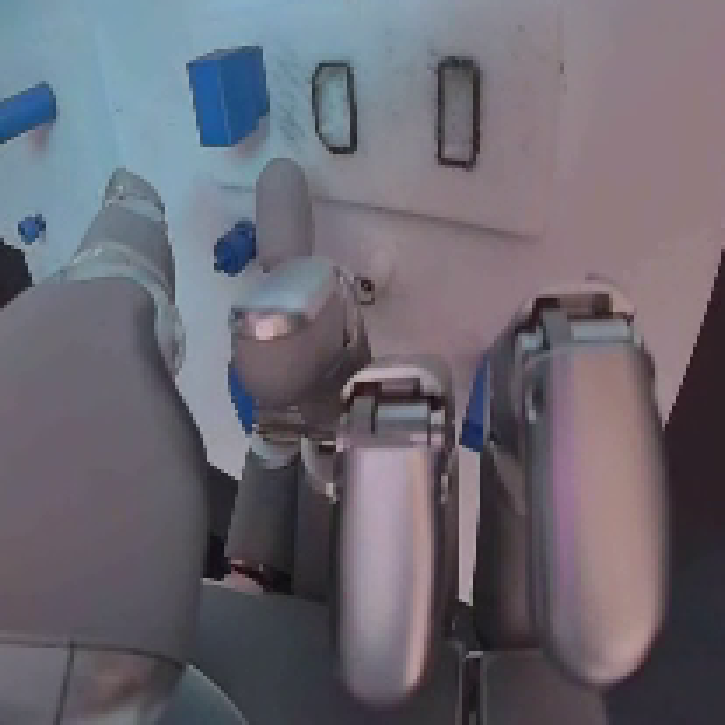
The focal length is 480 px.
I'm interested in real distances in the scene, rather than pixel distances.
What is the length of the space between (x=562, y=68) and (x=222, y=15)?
0.103 m

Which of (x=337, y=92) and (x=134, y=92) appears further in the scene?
(x=134, y=92)

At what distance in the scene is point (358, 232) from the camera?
15.2cm

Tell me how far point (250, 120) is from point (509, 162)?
7.1cm

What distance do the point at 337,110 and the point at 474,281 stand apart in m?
0.057

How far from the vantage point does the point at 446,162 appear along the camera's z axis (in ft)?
0.414

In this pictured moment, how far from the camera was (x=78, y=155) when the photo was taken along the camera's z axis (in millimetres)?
183

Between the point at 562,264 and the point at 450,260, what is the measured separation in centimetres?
3.3

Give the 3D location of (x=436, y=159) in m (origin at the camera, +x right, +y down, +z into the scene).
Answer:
(0.021, -0.043, 0.127)

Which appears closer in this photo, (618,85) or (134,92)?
(618,85)

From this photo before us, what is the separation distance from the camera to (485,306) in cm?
14.7

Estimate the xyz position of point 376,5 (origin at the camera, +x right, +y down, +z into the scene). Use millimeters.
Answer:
(8, -74, 113)

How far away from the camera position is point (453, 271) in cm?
14.6

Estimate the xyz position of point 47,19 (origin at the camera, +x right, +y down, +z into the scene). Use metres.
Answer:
(-0.139, -0.130, 0.164)

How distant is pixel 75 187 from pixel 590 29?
8.54 inches

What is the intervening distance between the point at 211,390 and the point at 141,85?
0.123m

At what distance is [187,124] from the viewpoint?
16.2 cm

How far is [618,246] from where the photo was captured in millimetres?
122

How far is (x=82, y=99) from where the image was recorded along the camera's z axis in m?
0.167

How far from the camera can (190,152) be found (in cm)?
16.8
